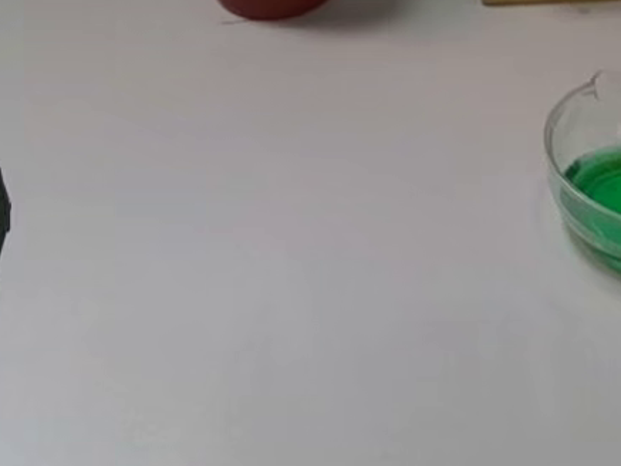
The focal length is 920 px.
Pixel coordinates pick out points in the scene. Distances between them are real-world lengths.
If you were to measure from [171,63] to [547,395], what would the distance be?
0.252 m

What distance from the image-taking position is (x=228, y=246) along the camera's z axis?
0.379 metres

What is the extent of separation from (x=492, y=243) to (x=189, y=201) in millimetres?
129

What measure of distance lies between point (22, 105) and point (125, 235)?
107 millimetres

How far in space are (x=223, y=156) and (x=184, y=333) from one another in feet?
0.320

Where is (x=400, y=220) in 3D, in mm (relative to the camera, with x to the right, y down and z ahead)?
(37, -5, 385)

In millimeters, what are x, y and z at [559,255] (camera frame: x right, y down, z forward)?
(99, 9, 370)

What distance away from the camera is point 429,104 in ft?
1.429

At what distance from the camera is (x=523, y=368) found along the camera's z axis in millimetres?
334

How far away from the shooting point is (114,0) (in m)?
0.503

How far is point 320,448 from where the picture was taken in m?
0.316

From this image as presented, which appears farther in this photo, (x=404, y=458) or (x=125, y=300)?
(x=125, y=300)

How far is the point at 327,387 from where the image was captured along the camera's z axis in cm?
33.3

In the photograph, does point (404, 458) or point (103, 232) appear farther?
point (103, 232)

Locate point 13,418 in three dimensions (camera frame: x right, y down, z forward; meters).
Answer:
(-0.107, 0.067, 0.328)

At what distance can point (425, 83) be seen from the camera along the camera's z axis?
447 millimetres

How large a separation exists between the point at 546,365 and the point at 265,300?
10.8 centimetres

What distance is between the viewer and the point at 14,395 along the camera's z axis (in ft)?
1.096

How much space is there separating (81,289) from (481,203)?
16.9cm

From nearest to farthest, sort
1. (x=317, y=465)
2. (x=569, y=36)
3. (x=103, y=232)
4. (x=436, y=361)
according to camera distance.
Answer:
(x=317, y=465)
(x=436, y=361)
(x=103, y=232)
(x=569, y=36)

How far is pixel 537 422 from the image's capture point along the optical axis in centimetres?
32.0

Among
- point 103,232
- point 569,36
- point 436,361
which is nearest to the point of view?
point 436,361

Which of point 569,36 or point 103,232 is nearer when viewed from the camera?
point 103,232
